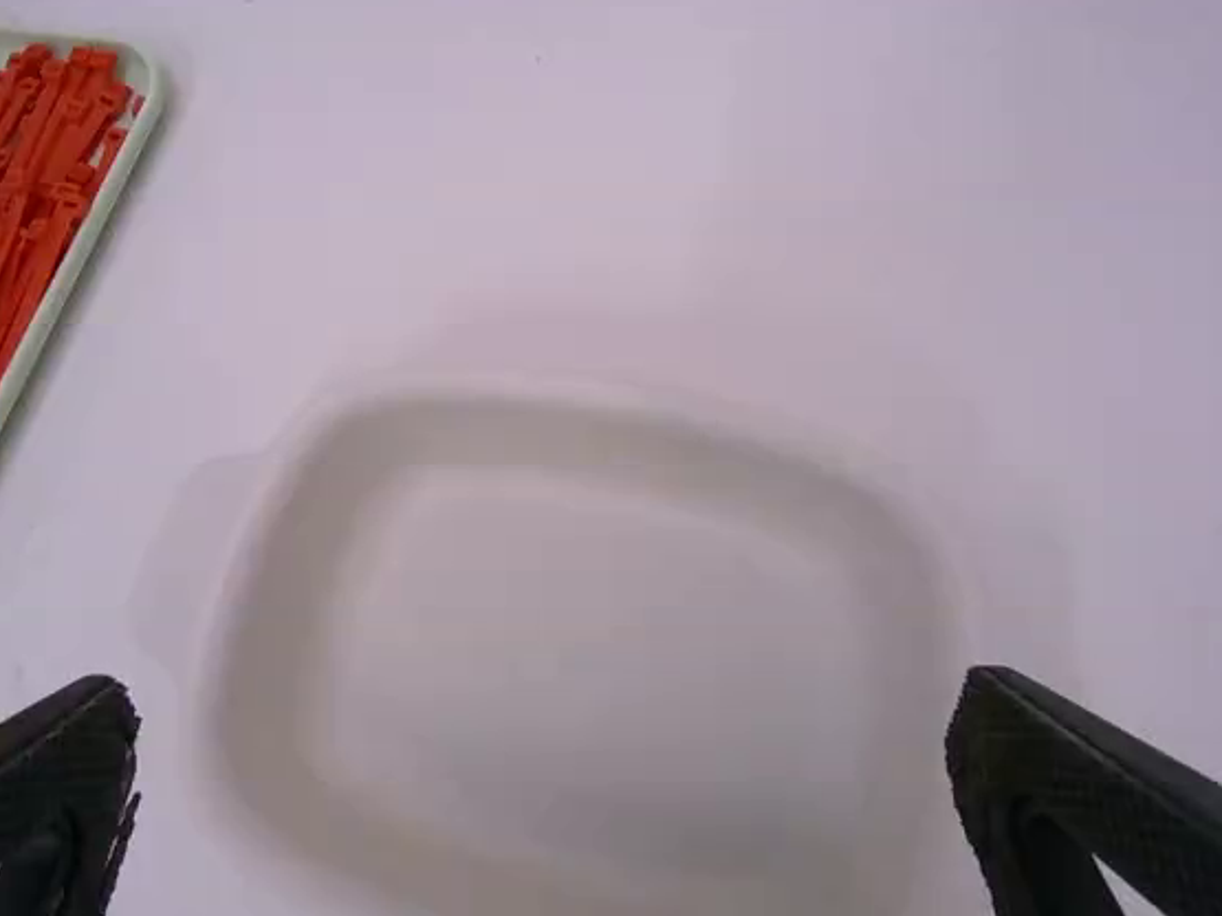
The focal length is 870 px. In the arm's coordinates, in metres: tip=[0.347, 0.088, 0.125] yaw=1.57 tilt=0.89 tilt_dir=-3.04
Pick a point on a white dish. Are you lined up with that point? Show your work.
White dish: at (584, 617)
Going straight down, the gripper lands at: (619, 766)
Error right in the image: about -0.009 m
Error up in the image: about 0.040 m
Image right, in the arm's axes = (cos(yaw), sin(yaw)) = (cos(1.57), sin(1.57)) = (0.001, 1.000)
Image up, in the arm's axes = (-sin(yaw), cos(yaw)) = (-1.000, 0.001)
Move = error right * image right + error up * image up = -0.009 * (0.001, 1.000) + 0.040 * (-1.000, 0.001) = (-0.040, -0.009) m
Target = tip + move = (0.347, 0.088) + (-0.040, -0.009) = (0.307, 0.079) m
Distance to move = sqrt((-0.040)^2 + (-0.009)^2) = 0.041 m
Lined up (within 0.02 m)? 0.041 >= 0.02, so no
